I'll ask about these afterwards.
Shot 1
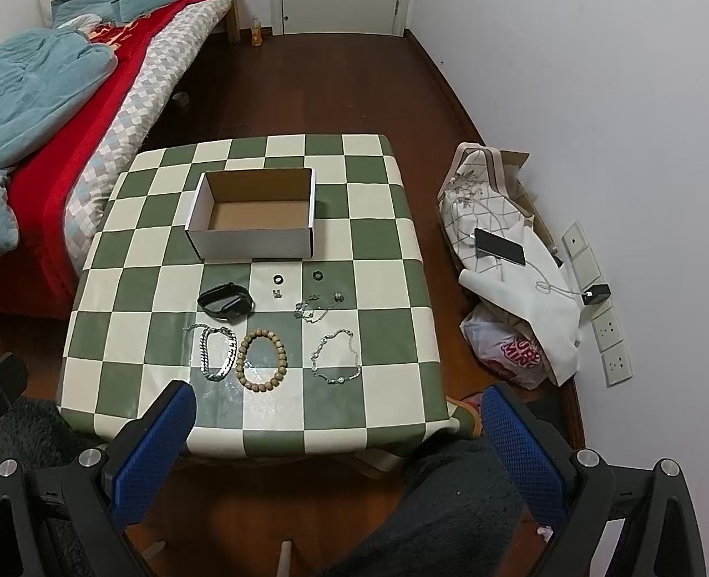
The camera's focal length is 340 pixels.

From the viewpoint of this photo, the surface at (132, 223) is 50.4 cm away.
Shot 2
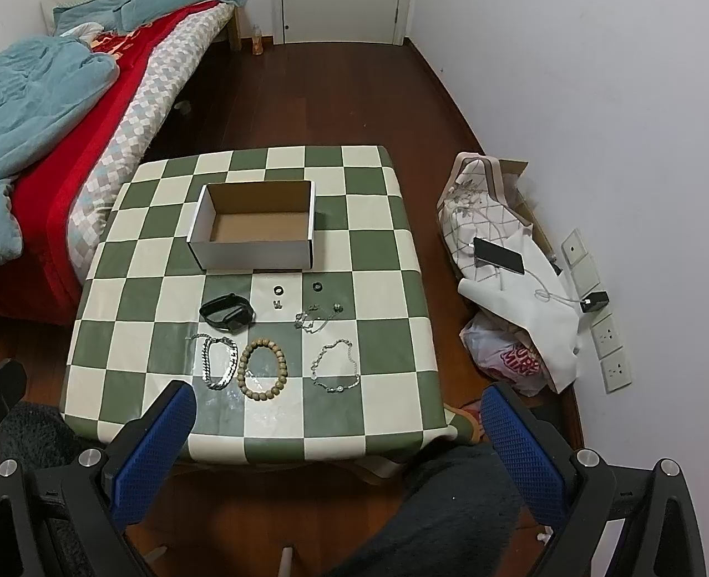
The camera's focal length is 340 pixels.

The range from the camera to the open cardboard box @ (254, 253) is 46.5 cm.
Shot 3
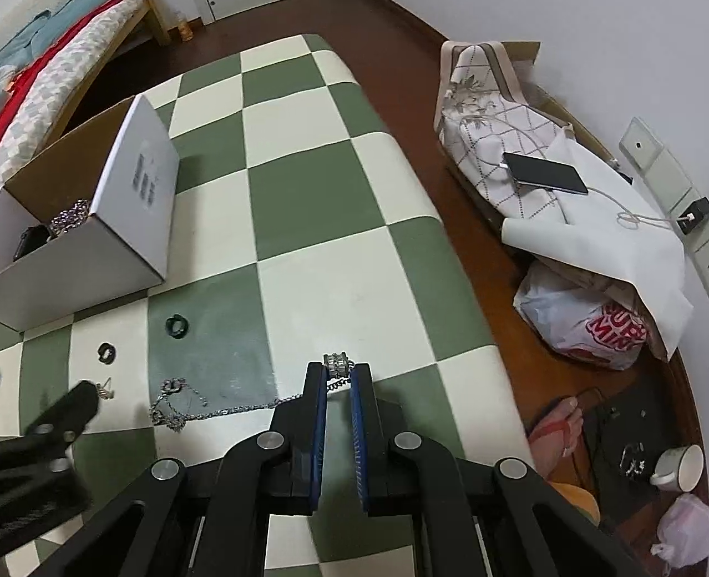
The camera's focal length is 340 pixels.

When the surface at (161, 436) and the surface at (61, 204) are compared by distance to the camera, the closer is the surface at (161, 436).
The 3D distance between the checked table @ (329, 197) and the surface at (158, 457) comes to 17.6 cm.
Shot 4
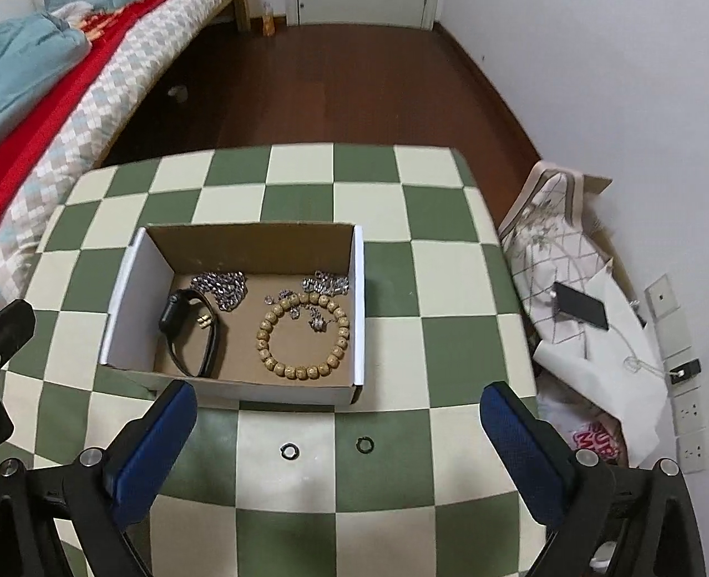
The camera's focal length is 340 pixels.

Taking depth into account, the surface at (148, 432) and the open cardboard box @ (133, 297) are 19.1 cm apart.
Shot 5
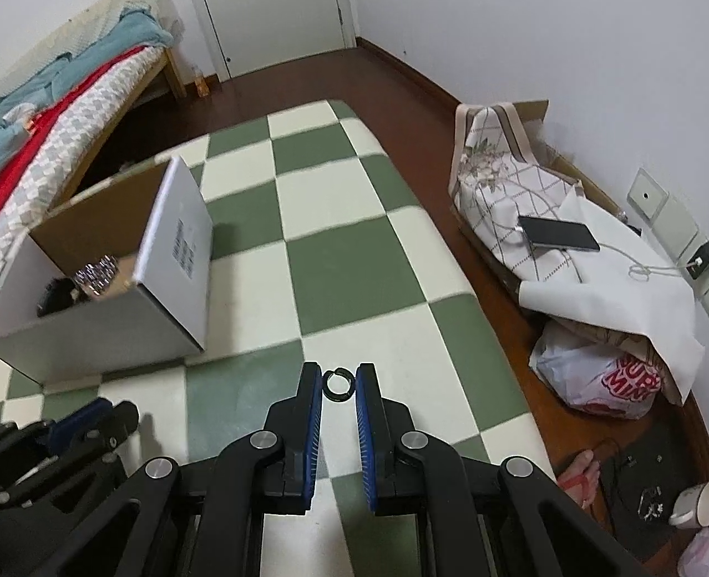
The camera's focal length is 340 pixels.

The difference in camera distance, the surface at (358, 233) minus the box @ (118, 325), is 8.1 cm.
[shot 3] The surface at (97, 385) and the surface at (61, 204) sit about 18.7 cm from each other.
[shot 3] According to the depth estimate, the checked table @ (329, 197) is 19.9 cm from the camera.
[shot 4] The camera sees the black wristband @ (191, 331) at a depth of 26.9 cm.
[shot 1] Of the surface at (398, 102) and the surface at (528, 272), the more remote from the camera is the surface at (398, 102).
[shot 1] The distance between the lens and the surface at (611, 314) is 66.3 cm.
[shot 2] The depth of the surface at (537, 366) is 71.6 cm.
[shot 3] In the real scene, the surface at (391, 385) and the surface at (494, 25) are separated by 100.5 cm, point to point.
